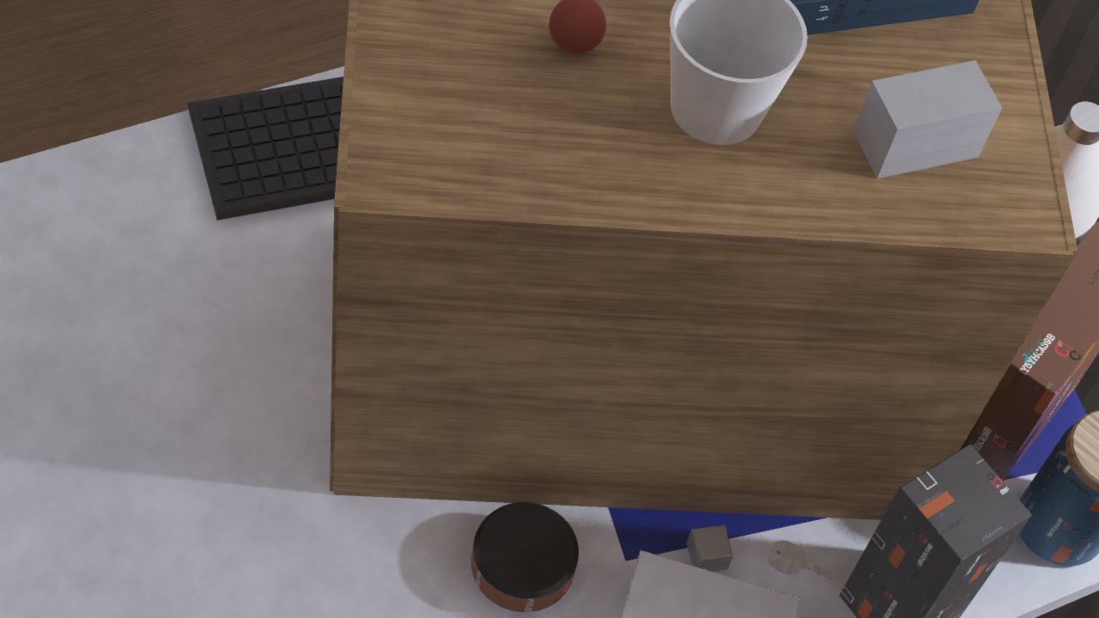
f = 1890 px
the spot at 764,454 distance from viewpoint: 150 cm
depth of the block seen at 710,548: 154 cm
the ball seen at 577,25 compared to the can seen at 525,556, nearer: The ball
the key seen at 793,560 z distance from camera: 157 cm
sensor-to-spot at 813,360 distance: 138 cm
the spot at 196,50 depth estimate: 267 cm
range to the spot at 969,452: 142 cm
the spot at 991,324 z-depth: 134 cm
